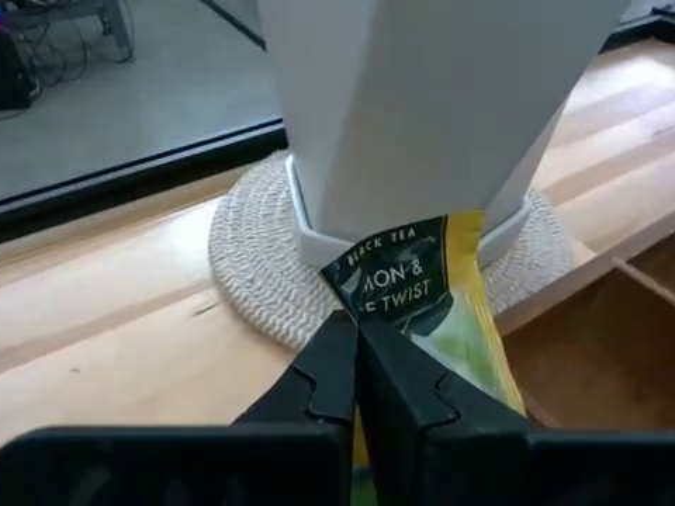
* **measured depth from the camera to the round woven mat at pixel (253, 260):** 23.6 centimeters.
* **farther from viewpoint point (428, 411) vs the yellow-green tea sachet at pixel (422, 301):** The yellow-green tea sachet at pixel (422, 301).
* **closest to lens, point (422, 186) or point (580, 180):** Point (422, 186).
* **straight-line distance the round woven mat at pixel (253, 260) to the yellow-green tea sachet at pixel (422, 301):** 13.8 centimeters.
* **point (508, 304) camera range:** 21.7 centimeters.
